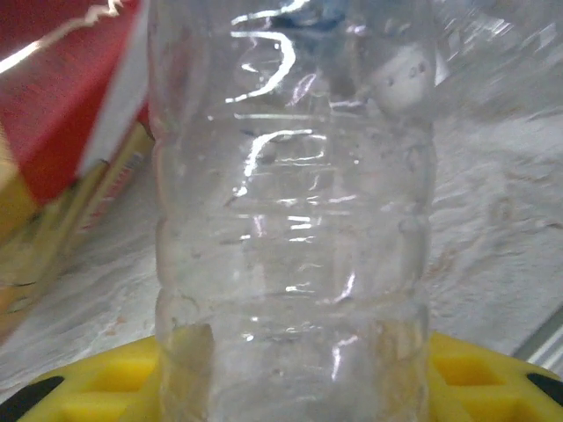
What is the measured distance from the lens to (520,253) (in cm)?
21.5

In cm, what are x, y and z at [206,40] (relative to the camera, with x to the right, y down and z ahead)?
(-4.0, -8.7, 17.4)

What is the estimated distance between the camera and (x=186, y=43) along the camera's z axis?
0.171 metres

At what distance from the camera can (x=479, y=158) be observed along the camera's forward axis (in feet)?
0.678

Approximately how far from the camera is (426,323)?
7.74 inches

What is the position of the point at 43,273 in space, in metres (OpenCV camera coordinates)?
(-0.086, 0.022, 0.122)

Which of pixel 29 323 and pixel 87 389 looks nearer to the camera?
pixel 87 389

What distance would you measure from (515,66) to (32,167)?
254mm

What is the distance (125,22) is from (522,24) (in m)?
0.229

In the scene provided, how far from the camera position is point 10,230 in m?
0.103

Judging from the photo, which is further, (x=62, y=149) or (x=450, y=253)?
(x=450, y=253)

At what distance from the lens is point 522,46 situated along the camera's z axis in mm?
211

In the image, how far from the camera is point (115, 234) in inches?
6.49

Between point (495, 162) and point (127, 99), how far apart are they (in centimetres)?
20.5

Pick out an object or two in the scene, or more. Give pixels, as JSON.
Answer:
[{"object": "clear bottle", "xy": [289, 219]}]

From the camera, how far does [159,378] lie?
0.065 metres

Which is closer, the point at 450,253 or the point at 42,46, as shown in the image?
the point at 42,46
